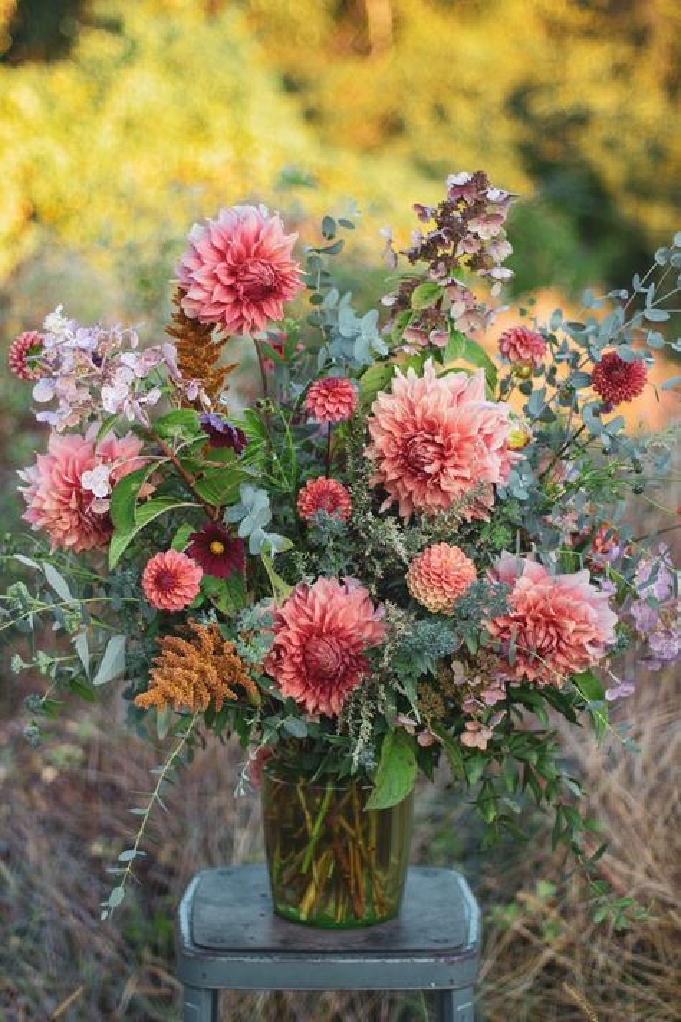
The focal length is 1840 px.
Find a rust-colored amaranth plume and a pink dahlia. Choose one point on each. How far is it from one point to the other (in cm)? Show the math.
Rust-colored amaranth plume: pixel (197, 671), depth ≈ 173.6 cm
Pink dahlia: pixel (437, 442), depth ≈ 172.7 cm
Offset across the image ≈ 31.3 cm
Depth offset = 173.6 − 172.7 = 0.9 cm
Straight-line distance = √(offset across the image² + depth offset²) = √(31.3² + 0.9²) = 31.3 cm
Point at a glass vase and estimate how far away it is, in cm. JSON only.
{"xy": [334, 851], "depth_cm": 190.7}
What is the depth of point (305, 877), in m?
1.940
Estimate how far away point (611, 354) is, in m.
1.839
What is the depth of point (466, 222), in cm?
179.1
